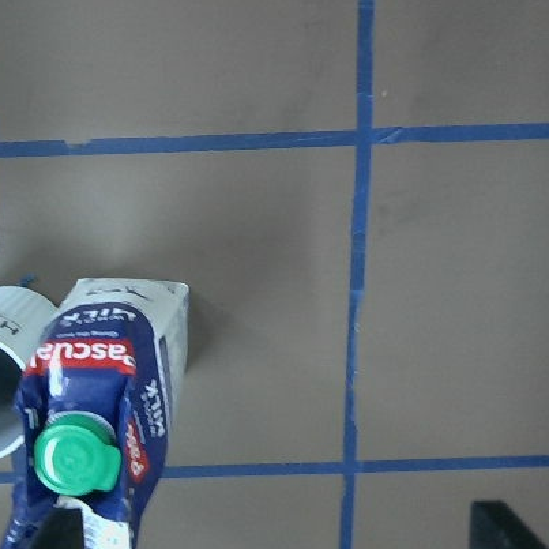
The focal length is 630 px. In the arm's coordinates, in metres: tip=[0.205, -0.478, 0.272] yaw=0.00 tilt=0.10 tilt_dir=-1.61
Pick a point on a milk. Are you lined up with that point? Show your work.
Milk: pixel (94, 414)
Where the gripper would land: (245, 288)
Offset right in the image ~ -0.066 m
Offset up in the image ~ -0.013 m
Image right, in the arm's axes = (cos(yaw), sin(yaw)) = (cos(0.00), sin(0.00)) = (1.000, 0.000)
Image up, in the arm's axes = (-sin(yaw), cos(yaw)) = (0.000, 1.000)
Move = offset right * image right + offset up * image up = -0.066 * (1.000, 0.000) + (-0.013) * (0.000, 1.000) = (-0.066, -0.013) m
Goal = tip + move = (0.205, -0.478) + (-0.066, -0.013) = (0.139, -0.491) m
Length of the move = sqrt((-0.066)**2 + (-0.013)**2) = 0.067 m
Lined up (within 0.02 m)? 0.067 >= 0.02, so no
